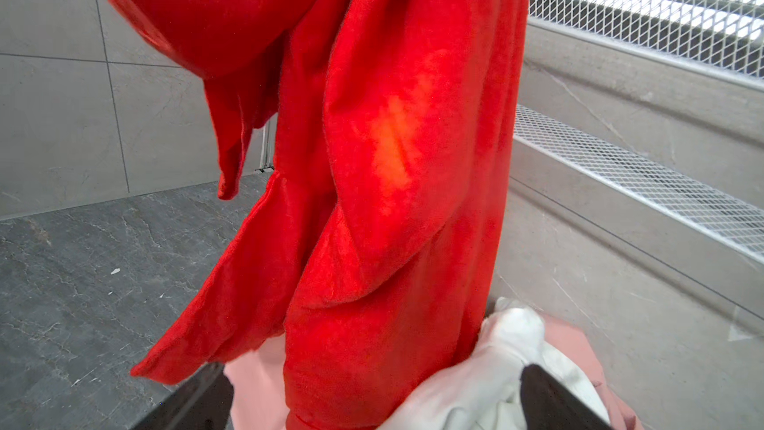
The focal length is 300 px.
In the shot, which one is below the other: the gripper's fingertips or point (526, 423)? point (526, 423)
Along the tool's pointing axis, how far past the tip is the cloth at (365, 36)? 5.4 cm
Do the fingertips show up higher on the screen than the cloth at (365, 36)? no
